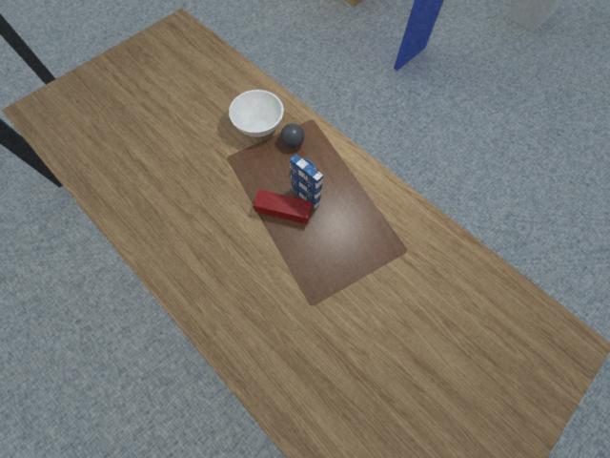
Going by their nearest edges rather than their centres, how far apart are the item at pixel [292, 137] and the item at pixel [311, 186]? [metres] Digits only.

0.105

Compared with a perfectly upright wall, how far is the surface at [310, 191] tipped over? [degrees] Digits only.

0

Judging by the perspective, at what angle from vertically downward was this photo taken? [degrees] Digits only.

23

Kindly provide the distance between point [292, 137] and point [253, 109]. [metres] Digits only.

0.179

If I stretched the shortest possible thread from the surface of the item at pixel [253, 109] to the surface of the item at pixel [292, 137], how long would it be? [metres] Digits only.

0.014

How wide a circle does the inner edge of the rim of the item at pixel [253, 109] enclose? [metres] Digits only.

0.143

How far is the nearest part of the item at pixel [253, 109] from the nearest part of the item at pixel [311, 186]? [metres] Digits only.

0.152

